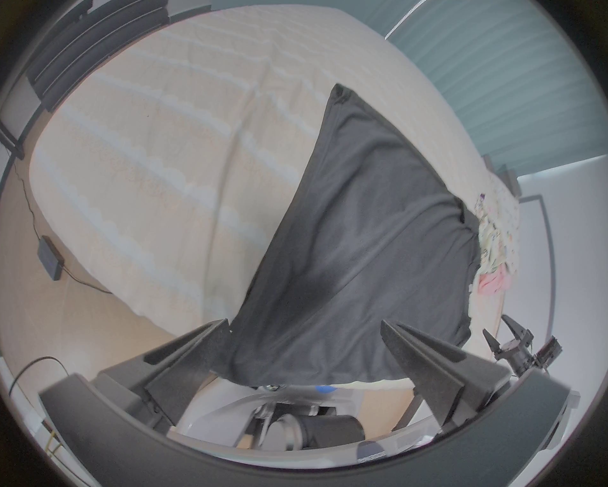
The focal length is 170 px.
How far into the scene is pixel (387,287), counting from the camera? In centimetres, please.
It's roughly 20.4 cm from the lens.

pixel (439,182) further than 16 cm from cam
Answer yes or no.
Yes.

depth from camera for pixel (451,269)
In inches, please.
That's 11.8 in.

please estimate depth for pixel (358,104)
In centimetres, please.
I'd estimate 21.7 cm.

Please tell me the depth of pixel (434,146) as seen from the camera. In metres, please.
Roughly 0.339 m.

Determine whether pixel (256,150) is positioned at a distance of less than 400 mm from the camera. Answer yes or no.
Yes.

